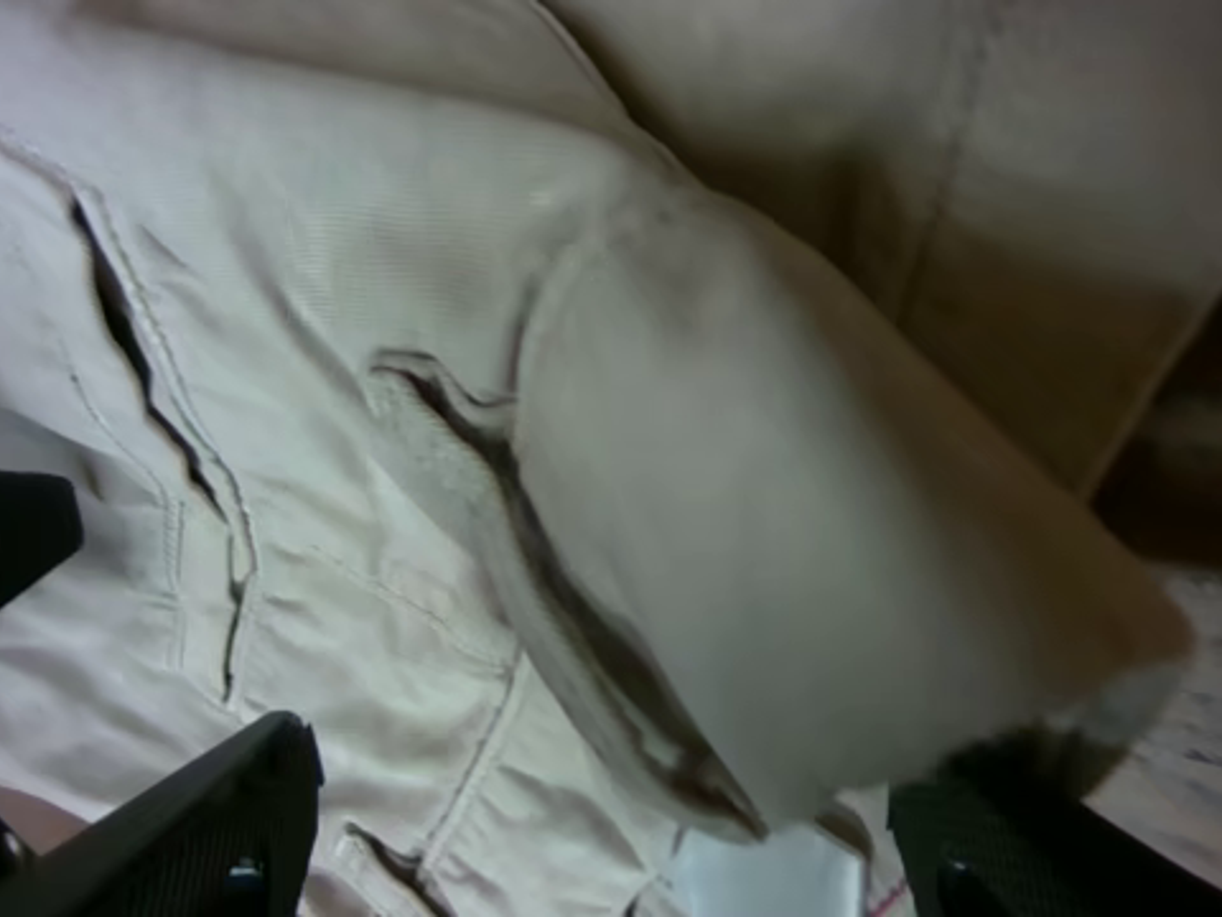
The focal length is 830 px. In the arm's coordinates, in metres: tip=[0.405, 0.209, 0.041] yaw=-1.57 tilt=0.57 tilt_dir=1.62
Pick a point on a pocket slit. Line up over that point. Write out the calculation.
Pocket slit: pixel (141, 357)
Going straight down, the gripper lands at: (658, 692)
Offset right in the image ≈ -0.110 m
Offset up in the image ≈ 0.024 m
Image right, in the arm's axes = (cos(yaw), sin(yaw)) = (cos(-1.57), sin(-1.57)) = (0.001, -1.000)
Image up, in the arm's axes = (-sin(yaw), cos(yaw)) = (1.000, 0.001)
Move = offset right × image right + offset up × image up = -0.110 × (0.001, -1.000) + 0.024 × (1.000, 0.001) = (0.024, 0.110) m
New position = tip + move = (0.405, 0.209) + (0.024, 0.110) = (0.429, 0.319) m
Distance to move = √(0.024² + 0.110²) = 0.113 m
Lined up already (within 0.02 m)? 0.113 ≥ 0.02, so no
